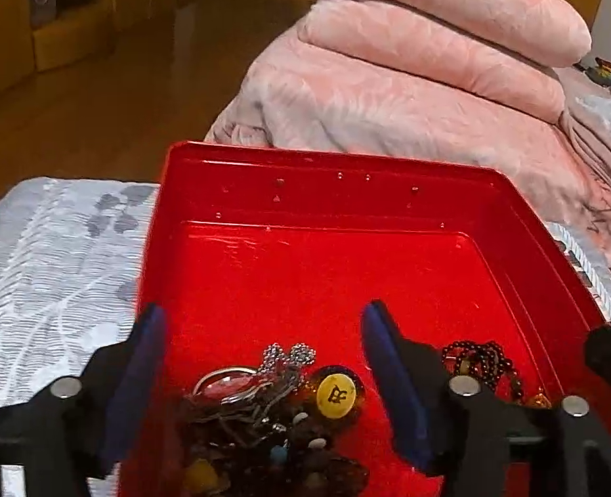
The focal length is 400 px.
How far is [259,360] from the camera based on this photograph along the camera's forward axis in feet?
0.715

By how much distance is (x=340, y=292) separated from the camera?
26.6 cm

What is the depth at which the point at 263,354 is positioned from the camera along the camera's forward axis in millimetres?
221

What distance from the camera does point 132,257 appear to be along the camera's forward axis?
246mm

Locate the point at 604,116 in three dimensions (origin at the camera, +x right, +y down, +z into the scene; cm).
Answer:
(82.6, -32.0, 82.7)

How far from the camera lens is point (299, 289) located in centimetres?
26.0

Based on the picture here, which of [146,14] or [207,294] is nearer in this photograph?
[207,294]

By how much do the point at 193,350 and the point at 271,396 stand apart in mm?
60

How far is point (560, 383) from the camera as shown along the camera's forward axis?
22.0 centimetres

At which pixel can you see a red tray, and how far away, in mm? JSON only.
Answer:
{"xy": [329, 176], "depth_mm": 270}

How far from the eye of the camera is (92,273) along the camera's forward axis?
0.228 meters

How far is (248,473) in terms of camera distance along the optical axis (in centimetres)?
15.5

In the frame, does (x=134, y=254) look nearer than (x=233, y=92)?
Yes

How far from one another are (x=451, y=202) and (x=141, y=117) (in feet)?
4.201

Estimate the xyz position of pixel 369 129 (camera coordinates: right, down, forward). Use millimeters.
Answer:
(109, -193, 641)

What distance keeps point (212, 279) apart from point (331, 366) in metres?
0.093

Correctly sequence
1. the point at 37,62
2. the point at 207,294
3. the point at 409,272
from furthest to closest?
the point at 37,62, the point at 409,272, the point at 207,294

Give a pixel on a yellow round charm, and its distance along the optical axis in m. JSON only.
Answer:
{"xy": [336, 396], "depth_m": 0.199}

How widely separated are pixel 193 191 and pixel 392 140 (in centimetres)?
46.7
